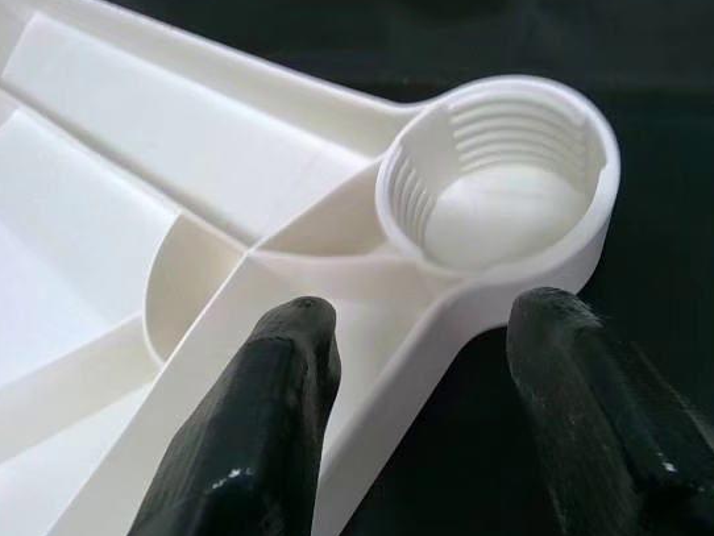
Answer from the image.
Q: What's the depth of the spot at pixel x=185, y=340 in this frame? Reply in plain English.
A: I'd estimate 0.143 meters.
Q: Need depth of the spot at pixel x=540, y=117 from the camera. Reply in plain English.
A: It's 0.142 meters away.
Q: Give me the range from the camera to the spot at pixel x=24, y=455. Reply in plain English.
A: Around 0.185 meters.
Q: Find the distance between the spot at pixel x=436, y=182 and the camera. Reply in plain English.
A: Roughly 0.157 meters from the viewpoint.
Q: depth from camera for the spot at pixel x=248, y=370
Reply in plain English.
A: Roughly 0.071 meters.
